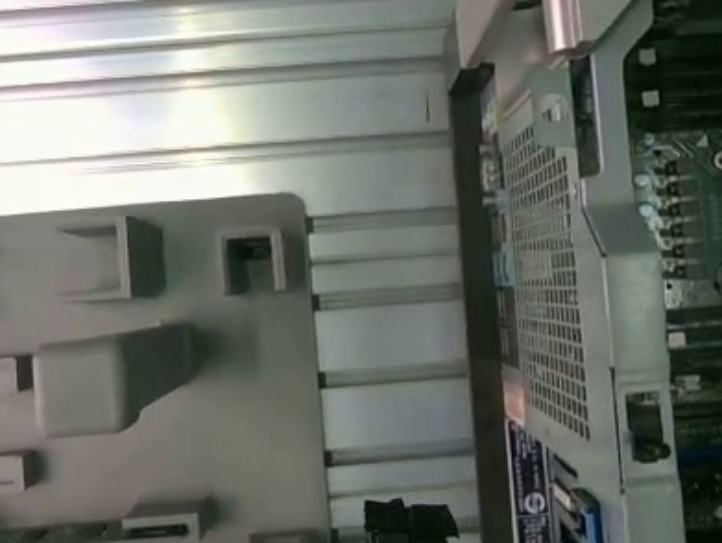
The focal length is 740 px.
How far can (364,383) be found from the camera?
37.5cm

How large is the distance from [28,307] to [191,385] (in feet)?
0.294

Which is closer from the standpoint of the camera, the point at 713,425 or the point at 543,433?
the point at 543,433

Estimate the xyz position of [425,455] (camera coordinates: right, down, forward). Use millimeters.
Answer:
(33, 93, 374)

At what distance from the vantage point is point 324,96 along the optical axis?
14.82 inches

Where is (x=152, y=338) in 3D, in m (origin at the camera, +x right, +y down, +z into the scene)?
(-0.084, 0.027, 0.294)

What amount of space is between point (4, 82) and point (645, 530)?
1.171 feet

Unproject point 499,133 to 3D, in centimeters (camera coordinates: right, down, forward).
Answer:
(6.2, -6.1, 32.5)

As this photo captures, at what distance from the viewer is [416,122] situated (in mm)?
377

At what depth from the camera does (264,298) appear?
368mm

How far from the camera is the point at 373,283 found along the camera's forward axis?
375mm

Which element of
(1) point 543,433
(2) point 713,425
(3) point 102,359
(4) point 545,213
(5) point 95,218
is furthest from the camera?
(2) point 713,425

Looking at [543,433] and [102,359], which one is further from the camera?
[543,433]

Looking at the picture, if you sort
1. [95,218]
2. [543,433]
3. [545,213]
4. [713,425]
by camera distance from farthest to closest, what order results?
[713,425]
[95,218]
[543,433]
[545,213]

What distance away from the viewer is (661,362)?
207 millimetres

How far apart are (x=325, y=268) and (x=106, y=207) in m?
0.116

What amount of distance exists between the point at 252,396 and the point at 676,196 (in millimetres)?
232

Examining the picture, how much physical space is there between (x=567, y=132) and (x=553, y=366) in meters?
0.091

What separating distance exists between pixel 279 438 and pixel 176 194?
134 millimetres

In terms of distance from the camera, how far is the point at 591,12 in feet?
0.694

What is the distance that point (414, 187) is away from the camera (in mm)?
376

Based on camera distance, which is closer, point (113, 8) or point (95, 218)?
point (95, 218)

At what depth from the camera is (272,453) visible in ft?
1.204
